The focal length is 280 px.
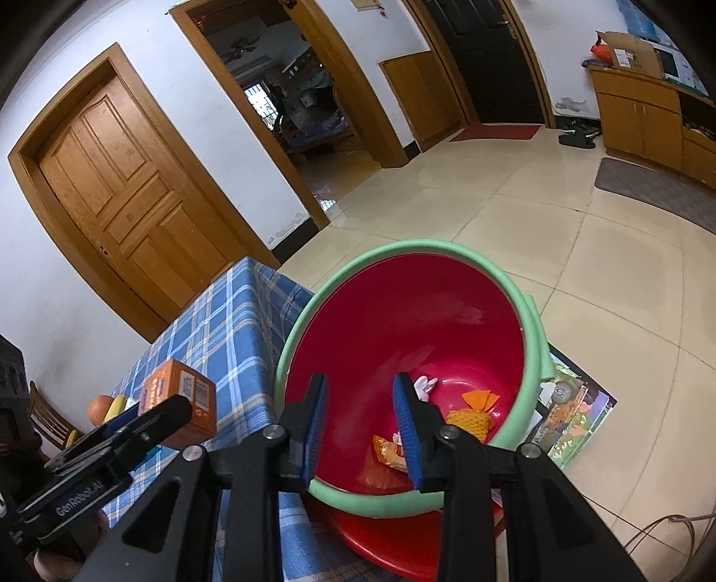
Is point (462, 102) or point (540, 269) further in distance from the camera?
point (462, 102)

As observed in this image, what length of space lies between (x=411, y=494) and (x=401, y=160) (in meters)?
2.291

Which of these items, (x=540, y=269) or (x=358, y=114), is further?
(x=358, y=114)

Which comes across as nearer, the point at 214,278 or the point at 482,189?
the point at 482,189

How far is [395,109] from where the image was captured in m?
1.744

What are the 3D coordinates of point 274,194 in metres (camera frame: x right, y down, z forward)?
(-0.519, -0.717, 1.531)

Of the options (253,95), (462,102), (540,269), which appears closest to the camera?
(540,269)

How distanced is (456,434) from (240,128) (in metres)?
1.757

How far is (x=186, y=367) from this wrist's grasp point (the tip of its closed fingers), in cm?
12.3

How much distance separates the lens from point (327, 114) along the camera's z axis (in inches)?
136.61

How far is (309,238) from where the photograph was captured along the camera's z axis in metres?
1.781

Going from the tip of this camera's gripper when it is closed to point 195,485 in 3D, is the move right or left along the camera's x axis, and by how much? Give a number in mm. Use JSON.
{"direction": "left", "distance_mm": 43}

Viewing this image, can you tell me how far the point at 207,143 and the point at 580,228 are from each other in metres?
1.880

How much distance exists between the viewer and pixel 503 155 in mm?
1432

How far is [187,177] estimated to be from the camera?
132.9 centimetres

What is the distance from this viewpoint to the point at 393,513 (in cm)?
13.1

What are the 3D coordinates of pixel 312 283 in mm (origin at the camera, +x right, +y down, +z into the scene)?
(-240, -144, 1409)

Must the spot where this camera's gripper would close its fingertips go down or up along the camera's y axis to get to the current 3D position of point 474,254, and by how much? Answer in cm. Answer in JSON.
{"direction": "up", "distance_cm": 8.6}

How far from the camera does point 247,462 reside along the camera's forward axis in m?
0.062

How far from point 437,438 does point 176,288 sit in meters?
1.972

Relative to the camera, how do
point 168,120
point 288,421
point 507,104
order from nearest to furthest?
point 288,421 < point 168,120 < point 507,104

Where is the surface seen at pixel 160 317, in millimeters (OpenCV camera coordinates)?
(-1377, 43, 1547)

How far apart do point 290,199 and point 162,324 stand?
121.1 centimetres

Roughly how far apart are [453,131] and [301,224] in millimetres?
1770

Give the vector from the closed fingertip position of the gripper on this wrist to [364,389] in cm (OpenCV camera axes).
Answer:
(0.7, 7.2, 24.2)

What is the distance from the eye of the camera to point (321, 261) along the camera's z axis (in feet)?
4.994

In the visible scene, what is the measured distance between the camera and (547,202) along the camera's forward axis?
977 millimetres
